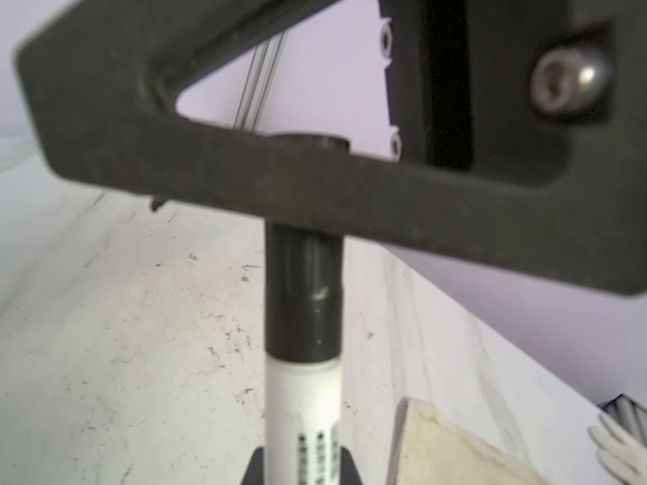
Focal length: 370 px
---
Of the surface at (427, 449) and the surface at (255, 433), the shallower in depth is the surface at (255, 433).
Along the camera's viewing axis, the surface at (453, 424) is 32.2 centimeters out.
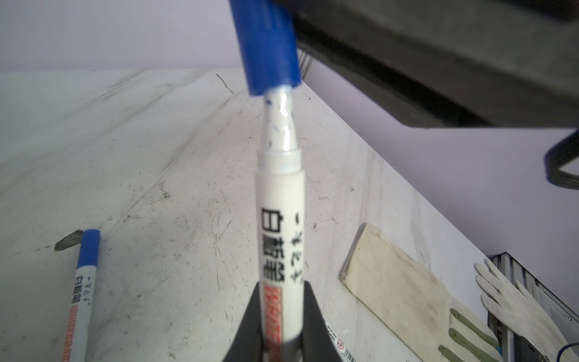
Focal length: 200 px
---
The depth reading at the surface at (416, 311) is 29.5 centimeters.
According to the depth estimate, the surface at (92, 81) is 32.2 centimeters from the camera.
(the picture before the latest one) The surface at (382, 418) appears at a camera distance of 30.7 centimeters.
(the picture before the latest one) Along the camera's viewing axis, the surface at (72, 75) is 4.1 centimeters out.
